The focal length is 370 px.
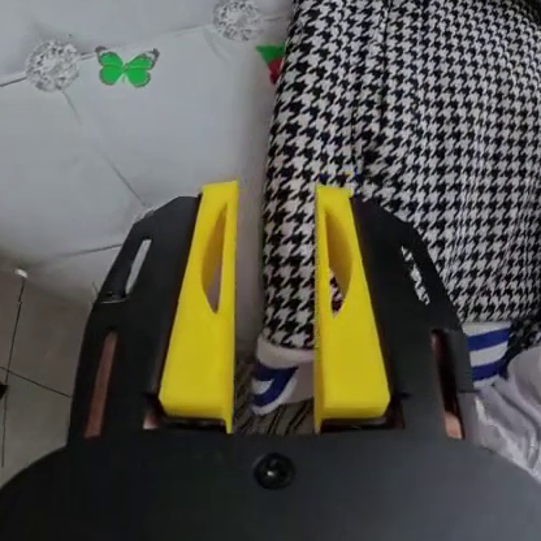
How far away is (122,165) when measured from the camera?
0.203 m

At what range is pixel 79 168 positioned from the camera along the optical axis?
198mm

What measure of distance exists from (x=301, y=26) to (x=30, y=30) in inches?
7.05

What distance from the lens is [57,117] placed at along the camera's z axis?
0.616ft

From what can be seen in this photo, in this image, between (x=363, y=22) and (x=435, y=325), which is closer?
(x=435, y=325)

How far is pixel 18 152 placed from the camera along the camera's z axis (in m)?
0.186

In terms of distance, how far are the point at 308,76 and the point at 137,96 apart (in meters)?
0.107

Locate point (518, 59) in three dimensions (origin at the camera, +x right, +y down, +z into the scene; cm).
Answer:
(21.4, -16.9, 23.0)

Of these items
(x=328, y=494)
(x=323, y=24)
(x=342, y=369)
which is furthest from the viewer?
(x=323, y=24)

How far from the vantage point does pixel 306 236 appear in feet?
0.675

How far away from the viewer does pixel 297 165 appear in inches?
7.91

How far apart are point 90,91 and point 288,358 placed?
0.199 meters

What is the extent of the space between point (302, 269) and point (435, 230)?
0.330ft

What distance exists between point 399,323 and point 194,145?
176mm

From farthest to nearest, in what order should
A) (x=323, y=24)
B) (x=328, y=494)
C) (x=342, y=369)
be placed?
(x=323, y=24), (x=342, y=369), (x=328, y=494)

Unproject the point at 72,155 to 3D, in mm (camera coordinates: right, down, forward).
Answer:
(-121, -64, 195)

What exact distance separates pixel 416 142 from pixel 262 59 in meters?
0.119

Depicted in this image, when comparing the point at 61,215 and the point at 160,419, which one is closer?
the point at 160,419

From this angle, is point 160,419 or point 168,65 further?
point 168,65

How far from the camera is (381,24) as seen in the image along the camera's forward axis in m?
0.206

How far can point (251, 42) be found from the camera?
0.211 meters

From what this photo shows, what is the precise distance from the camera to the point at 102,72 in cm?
18.9

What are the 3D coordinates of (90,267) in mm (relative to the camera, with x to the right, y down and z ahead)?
(-113, 2, 217)
